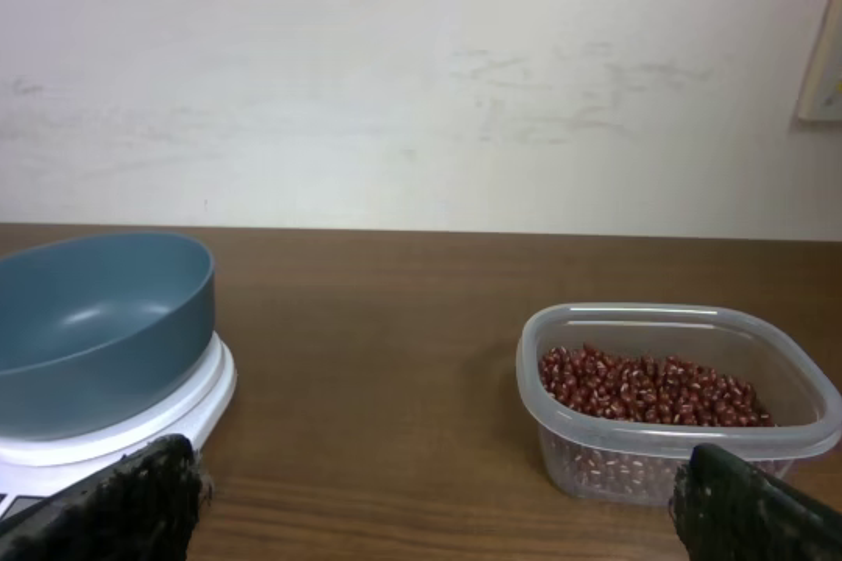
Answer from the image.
Are the gripper's fingertips right or left of the bowl located at column 83, row 314 from this viewpoint?
Answer:
Right
For reaching the bowl located at column 83, row 314, does the scale located at column 10, row 472 go up or down in the picture?
Answer:
Up
To withdraw sideways from the scale located at column 10, row 472, should the gripper move to the left or to the right?
Answer:
Right
